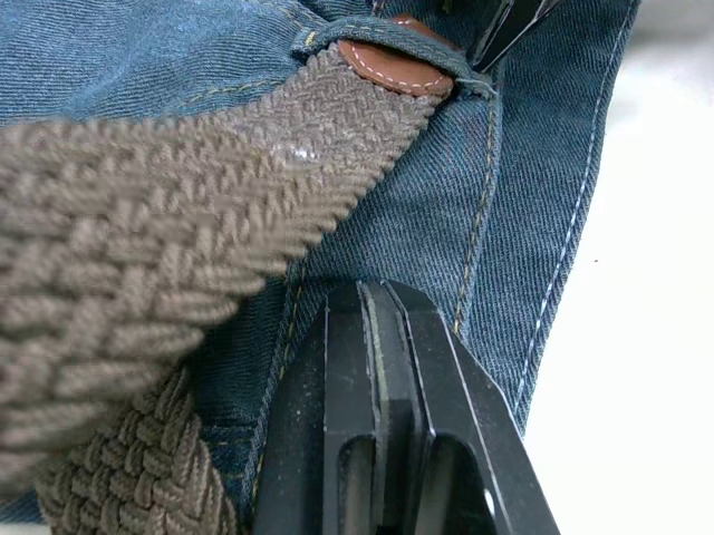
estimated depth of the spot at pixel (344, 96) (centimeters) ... 10.8
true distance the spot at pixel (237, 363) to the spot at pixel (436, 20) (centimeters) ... 10.7
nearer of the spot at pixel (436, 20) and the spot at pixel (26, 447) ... spot at pixel (26, 447)
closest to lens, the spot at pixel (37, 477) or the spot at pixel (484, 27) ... spot at pixel (37, 477)
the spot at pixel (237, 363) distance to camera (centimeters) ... 9.4
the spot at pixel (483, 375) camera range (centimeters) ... 6.5
